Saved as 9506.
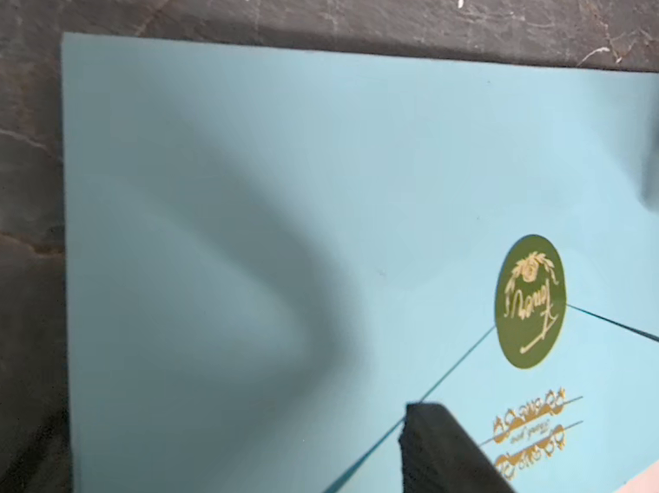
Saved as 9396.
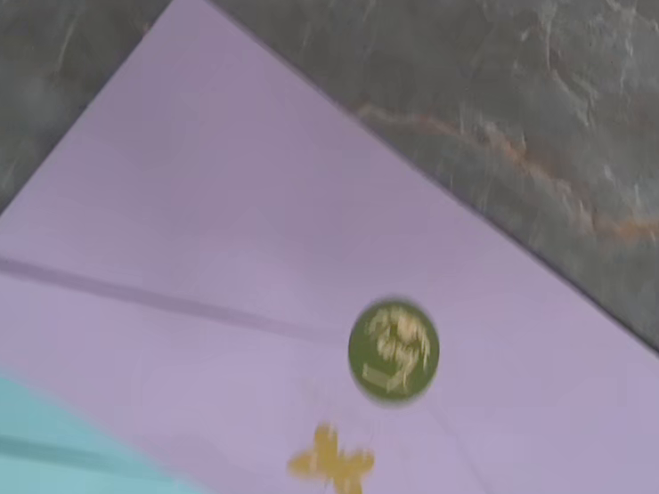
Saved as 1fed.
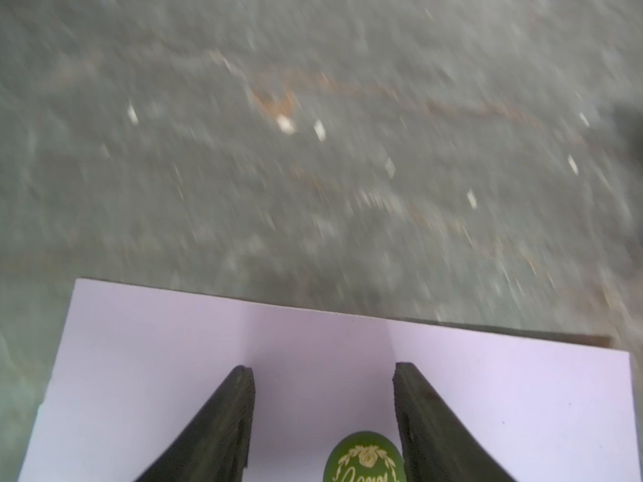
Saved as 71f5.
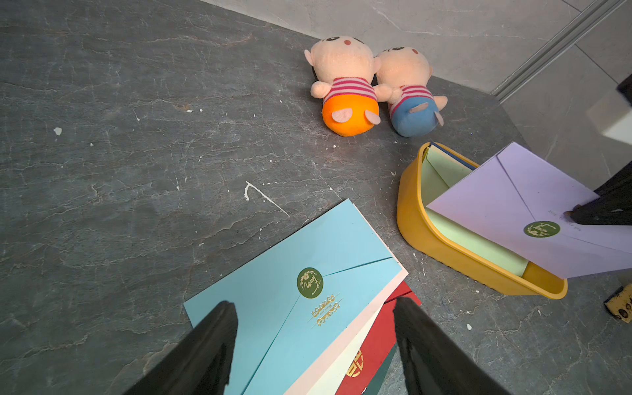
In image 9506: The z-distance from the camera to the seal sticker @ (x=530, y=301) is 0.165 m.
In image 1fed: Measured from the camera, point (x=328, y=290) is 0.102 m away.
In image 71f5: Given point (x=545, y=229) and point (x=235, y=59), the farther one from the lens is point (x=235, y=59).
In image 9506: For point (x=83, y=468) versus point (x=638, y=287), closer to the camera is point (x=83, y=468).
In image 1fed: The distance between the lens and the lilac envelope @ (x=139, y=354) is 0.091 m.
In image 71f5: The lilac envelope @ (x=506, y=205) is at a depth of 0.251 m.
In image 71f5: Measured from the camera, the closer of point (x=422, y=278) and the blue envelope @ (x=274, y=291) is the blue envelope @ (x=274, y=291).
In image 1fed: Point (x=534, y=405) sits 0.108 m from the camera.
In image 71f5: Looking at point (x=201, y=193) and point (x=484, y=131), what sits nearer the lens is point (x=201, y=193).
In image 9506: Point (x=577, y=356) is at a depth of 0.180 m.
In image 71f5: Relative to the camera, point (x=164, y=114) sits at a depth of 0.288 m.
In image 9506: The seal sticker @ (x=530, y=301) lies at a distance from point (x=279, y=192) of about 0.082 m.
